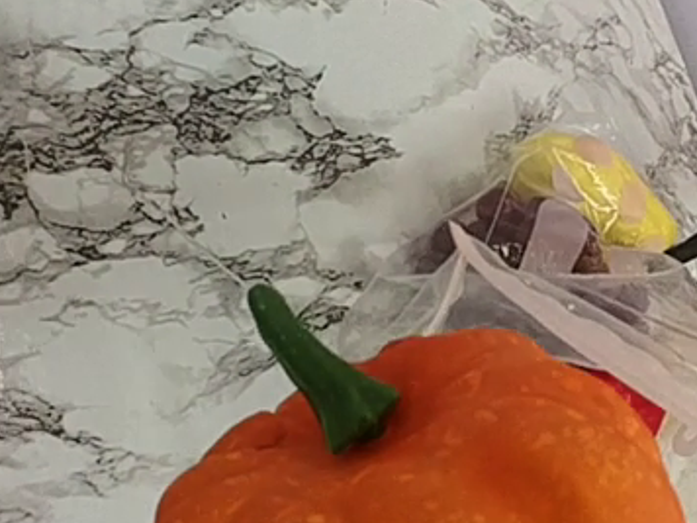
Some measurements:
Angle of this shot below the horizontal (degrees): 48°
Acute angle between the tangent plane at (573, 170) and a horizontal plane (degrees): 26°
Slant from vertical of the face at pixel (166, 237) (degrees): 90°
